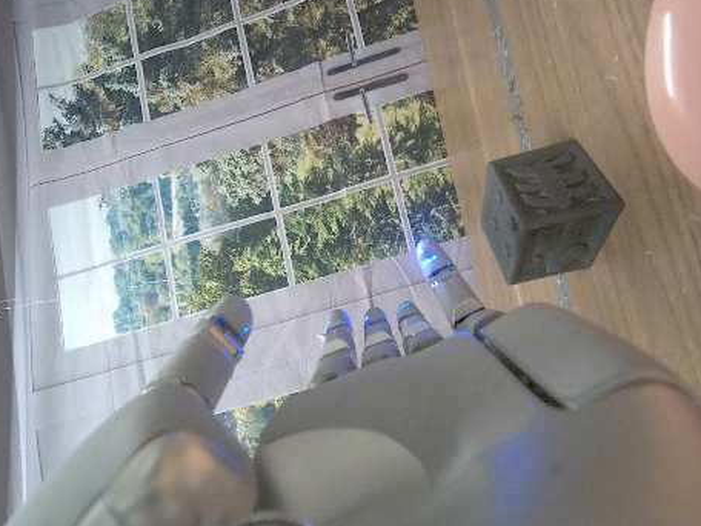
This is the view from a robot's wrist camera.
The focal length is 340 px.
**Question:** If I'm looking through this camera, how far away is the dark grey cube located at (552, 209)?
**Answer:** 18.3cm

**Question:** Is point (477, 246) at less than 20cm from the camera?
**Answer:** no

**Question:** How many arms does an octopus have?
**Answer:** Eight arms

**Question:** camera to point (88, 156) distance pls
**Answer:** 62.8cm

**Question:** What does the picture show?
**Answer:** A grey robot hand with blue lights on its fingers is near a dark grey cube on a wooden surface, beside a backdrop of windows and trees.

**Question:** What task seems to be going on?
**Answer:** The robot hand may be reaching for the dark grey cube, though it isn't holding it yet.

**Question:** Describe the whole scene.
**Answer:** A grey robotic hand with glowing blue fingertips reaches over a wooden surface where a dark grey cube with raised markings sits. Part of a smooth, shiny pink object shows at the right edge. Behind them is what looks like a printed fabric of white-framed windows looking out on green trees, seen sideways.

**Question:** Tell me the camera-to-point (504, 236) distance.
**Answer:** 20.8cm

